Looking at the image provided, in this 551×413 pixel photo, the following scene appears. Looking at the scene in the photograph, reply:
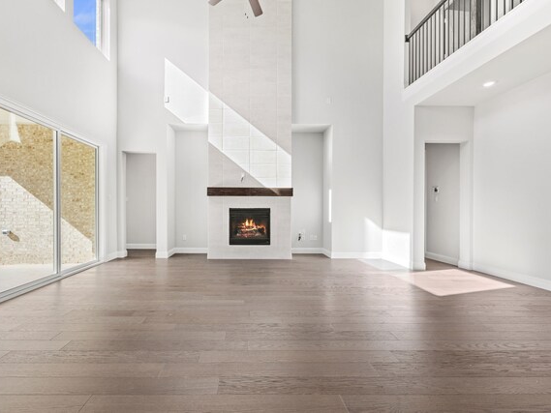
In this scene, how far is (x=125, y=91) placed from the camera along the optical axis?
6696mm

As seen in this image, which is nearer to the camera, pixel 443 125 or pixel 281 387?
pixel 281 387

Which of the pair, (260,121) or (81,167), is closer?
(81,167)

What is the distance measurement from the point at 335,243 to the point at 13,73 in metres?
5.65

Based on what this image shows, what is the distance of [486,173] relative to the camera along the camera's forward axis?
17.9 ft

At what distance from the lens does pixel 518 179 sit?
4.86 m

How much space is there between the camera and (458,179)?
241 inches

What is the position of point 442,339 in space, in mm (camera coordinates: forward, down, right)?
(2630, 1016, 1263)

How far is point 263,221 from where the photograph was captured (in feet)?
22.5

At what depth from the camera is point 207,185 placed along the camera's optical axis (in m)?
7.26

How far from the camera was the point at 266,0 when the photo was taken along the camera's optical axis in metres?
6.69

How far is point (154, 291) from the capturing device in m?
4.02

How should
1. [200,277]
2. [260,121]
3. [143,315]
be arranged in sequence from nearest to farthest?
[143,315] < [200,277] < [260,121]

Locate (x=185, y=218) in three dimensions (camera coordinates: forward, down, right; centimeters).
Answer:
(744, 25, -199)

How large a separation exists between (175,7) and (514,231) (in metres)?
7.15

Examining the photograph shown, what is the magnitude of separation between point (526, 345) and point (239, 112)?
5641mm

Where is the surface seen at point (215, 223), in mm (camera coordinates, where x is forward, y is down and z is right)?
(6713, 344, -1195)

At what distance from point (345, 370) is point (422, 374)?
18.0 inches

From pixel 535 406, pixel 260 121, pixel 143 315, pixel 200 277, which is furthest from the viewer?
pixel 260 121

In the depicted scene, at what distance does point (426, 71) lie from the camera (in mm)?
5763

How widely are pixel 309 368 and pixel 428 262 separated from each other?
16.3 feet

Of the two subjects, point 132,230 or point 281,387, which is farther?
point 132,230

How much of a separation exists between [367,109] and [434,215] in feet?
8.10
